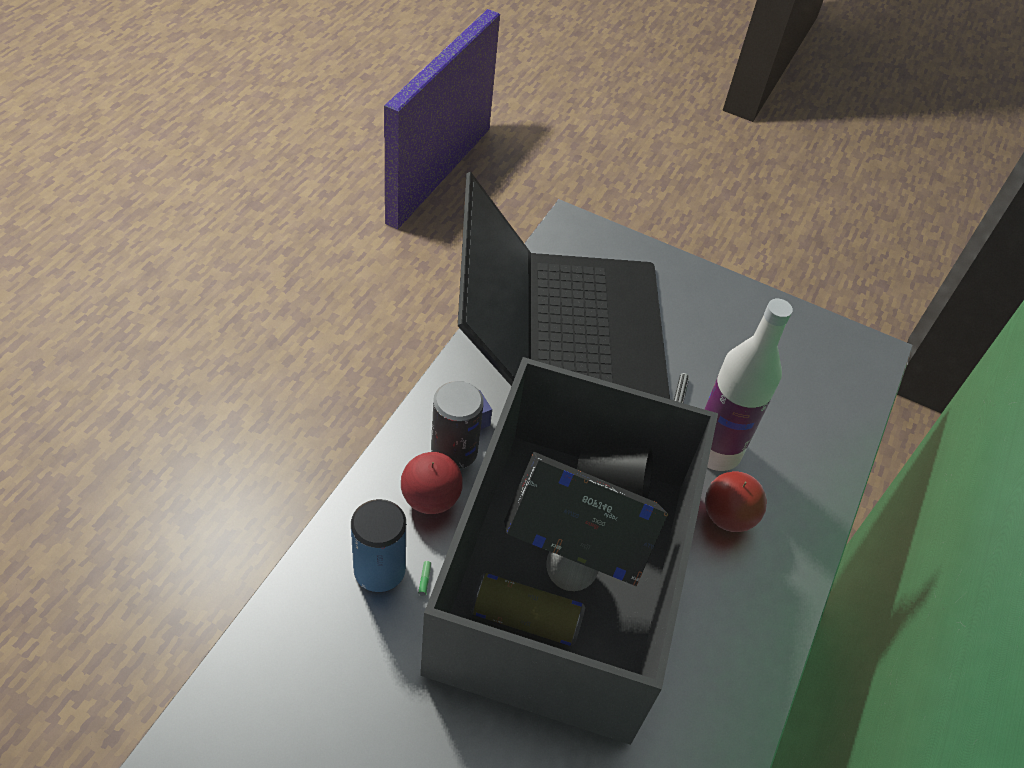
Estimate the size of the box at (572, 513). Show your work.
True size ≈ 17.4 cm
Endpoints: (517, 491), (653, 547)
Apparent size = √((653 − 517)² + (547 − 491)²) = 147 px
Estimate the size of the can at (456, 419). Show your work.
True size ≈ 11.0 cm
Endpoints: (452, 459), (460, 381)
Apparent size = √((460 − 452)² + (459 − 381)²) = 78 px
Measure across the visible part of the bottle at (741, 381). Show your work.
True size ≈ 7.4 cm
Endpoints: (720, 371), (772, 396)
Apparent size = √((772 − 720)² + (396 − 371)²) = 58 px
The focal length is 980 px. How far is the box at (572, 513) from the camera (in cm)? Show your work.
Depth = focal length × true size / apparent size = 980 × 17.4 / 147 = 116.0 cm
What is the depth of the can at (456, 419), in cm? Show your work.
Depth = focal length × true size / apparent size = 980 × 11.0 / 78 = 138.2 cm
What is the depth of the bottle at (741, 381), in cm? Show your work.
Depth = focal length × true size / apparent size = 980 × 7.4 / 58 = 125.0 cm
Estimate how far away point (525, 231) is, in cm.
266.0
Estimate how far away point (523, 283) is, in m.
1.554
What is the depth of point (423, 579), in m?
1.243
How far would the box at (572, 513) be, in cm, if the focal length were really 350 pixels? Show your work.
Depth = focal length × true size / apparent size = 350 × 17.4 / 147 = 41.4 cm
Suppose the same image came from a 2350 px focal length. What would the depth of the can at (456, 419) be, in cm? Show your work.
Depth = focal length × true size / apparent size = 2350 × 11.0 / 78 = 331.4 cm
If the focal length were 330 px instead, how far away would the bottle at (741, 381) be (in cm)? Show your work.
Depth = focal length × true size / apparent size = 330 × 7.4 / 58 = 42.1 cm
